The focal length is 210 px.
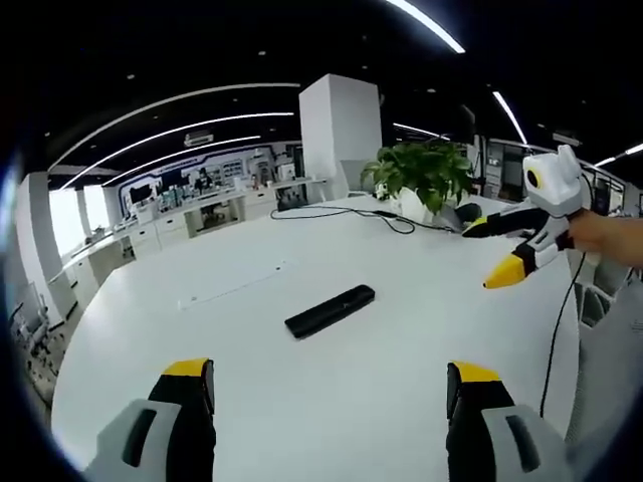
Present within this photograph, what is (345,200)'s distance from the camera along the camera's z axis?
1.14 m

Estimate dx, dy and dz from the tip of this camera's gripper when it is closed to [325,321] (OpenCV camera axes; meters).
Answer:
(-0.008, 0.043, 0.173)

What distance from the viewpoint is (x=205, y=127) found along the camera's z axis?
11.859 feet

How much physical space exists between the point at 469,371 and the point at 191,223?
2.83 meters

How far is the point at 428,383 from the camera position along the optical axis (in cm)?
18.9

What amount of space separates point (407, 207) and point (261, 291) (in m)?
0.59

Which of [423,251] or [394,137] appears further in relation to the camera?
[394,137]

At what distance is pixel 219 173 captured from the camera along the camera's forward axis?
4230 millimetres

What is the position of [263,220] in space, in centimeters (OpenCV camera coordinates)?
(-30.7, -16.2, 90.5)

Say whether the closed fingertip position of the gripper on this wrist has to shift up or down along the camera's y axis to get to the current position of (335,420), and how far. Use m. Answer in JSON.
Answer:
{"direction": "down", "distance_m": 0.112}

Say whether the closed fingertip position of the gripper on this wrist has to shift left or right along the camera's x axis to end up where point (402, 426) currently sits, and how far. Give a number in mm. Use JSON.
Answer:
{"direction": "right", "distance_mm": 70}

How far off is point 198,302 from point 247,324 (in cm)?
14.8

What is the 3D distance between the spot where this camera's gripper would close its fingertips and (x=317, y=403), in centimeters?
12.1

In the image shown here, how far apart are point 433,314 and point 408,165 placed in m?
0.51

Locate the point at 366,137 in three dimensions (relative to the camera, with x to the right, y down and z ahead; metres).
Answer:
(0.546, -1.943, 3.027)

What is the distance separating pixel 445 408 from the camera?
0.15 meters

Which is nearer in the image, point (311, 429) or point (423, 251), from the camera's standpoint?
point (311, 429)

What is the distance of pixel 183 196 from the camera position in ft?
11.49

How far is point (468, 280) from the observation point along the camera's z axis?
0.36 meters

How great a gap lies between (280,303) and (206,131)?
5448 millimetres

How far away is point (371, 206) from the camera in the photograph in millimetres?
973

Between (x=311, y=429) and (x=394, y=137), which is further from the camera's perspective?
(x=394, y=137)

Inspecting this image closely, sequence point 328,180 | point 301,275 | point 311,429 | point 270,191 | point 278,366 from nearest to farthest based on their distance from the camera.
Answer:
point 311,429 → point 278,366 → point 301,275 → point 270,191 → point 328,180

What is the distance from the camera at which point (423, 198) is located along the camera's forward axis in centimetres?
62.6

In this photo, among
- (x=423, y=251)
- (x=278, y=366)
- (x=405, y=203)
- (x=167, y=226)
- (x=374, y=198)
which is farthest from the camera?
(x=167, y=226)

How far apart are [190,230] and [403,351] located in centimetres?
263.0

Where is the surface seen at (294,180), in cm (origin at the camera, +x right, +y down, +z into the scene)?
(-58.9, -119.9, 314.3)
